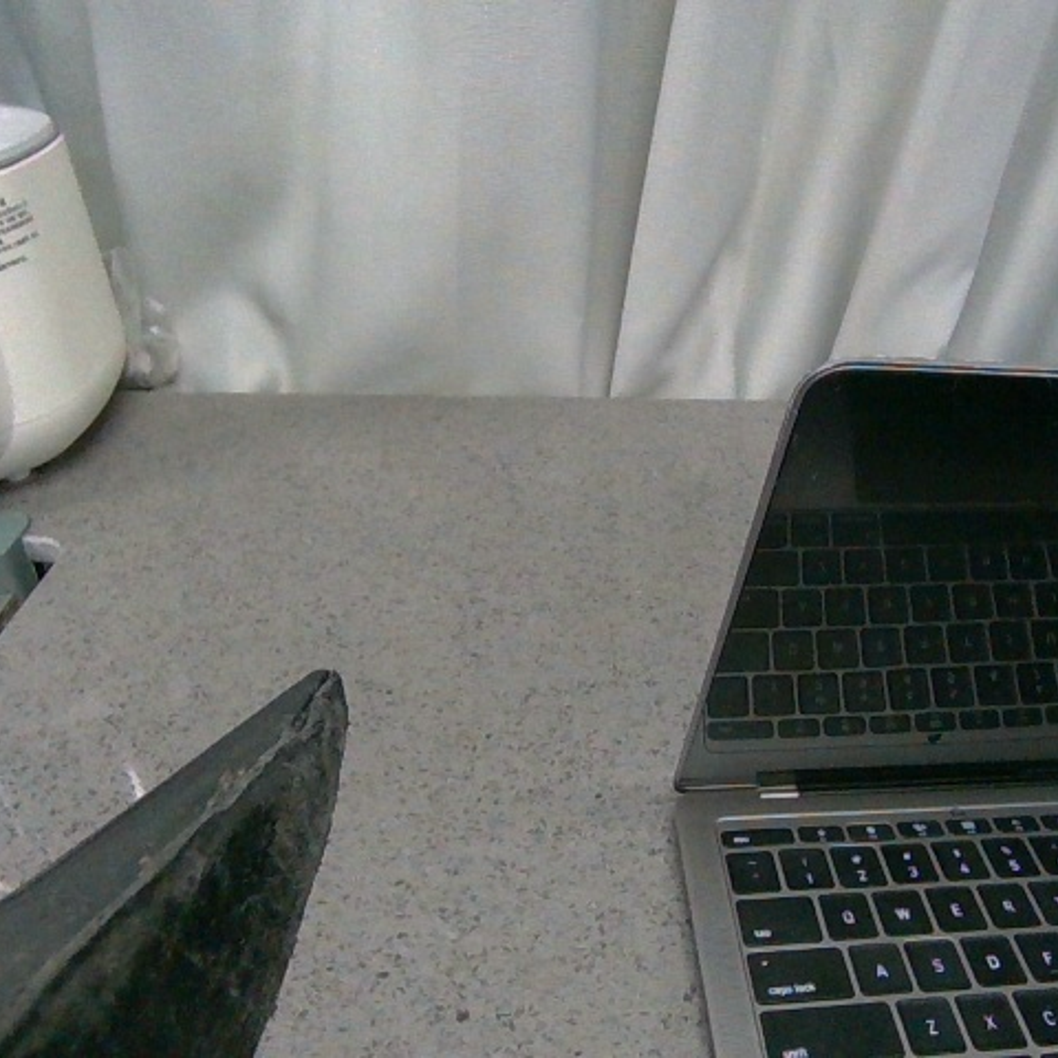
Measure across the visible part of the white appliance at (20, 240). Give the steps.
Physical size ≈ 21.3 cm
Edges: (20, 109), (20, 474)
Apparent size = 474 − 109 = 365 px
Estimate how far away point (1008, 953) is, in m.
0.293
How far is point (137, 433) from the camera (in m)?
0.560
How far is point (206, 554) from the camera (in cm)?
46.0
